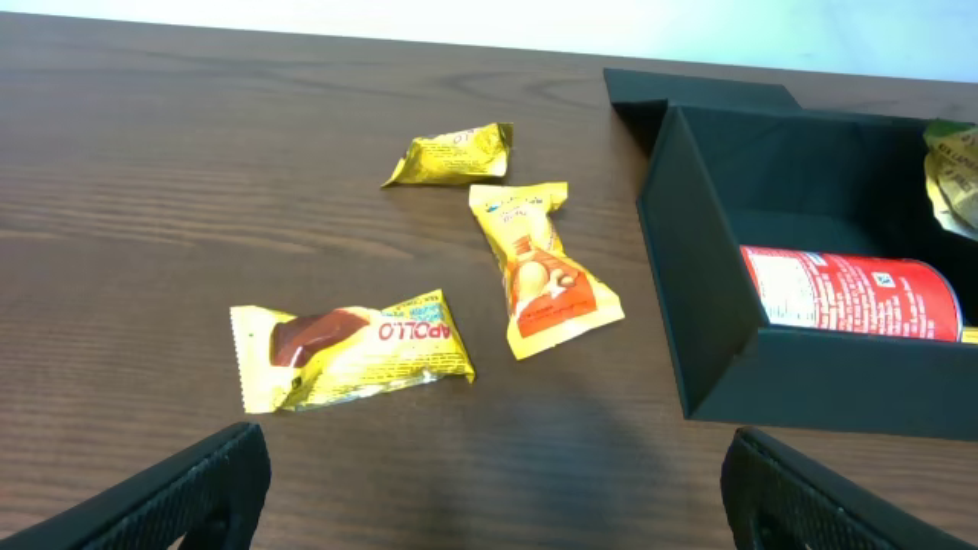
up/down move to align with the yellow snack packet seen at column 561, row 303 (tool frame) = Down 6.2 centimeters.
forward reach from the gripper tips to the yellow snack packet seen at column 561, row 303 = 16.9 centimeters.
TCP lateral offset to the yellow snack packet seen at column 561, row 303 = Right 3.9 centimeters.
